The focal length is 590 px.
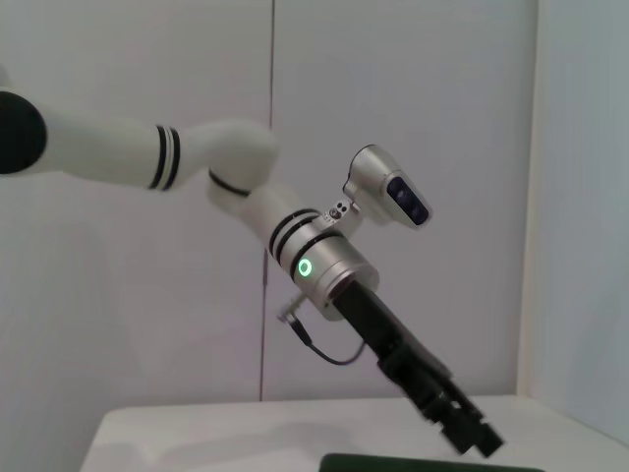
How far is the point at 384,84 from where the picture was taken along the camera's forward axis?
722 mm

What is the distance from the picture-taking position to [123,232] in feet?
2.19

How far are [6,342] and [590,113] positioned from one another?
0.71m

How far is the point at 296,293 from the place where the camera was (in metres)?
0.72

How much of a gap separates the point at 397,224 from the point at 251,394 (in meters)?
0.28

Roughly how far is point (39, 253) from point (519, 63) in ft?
2.02

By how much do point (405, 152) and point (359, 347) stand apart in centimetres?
25.0

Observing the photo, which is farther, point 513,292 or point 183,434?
point 513,292

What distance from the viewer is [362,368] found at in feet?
2.48

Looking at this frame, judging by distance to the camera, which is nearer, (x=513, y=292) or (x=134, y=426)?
(x=134, y=426)

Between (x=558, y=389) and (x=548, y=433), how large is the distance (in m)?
0.09

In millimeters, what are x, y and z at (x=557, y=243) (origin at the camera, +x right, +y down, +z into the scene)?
(297, 7, 753)

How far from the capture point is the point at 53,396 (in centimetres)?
67.0

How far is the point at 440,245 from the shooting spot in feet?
2.52

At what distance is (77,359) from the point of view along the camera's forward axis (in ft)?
2.20

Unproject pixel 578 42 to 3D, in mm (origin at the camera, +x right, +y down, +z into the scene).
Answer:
(303, -230, 709)

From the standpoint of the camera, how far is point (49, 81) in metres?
0.63

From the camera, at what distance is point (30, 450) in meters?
0.67

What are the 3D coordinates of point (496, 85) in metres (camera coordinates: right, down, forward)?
(0.223, -0.194, 0.761)

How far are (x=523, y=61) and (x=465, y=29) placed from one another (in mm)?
90
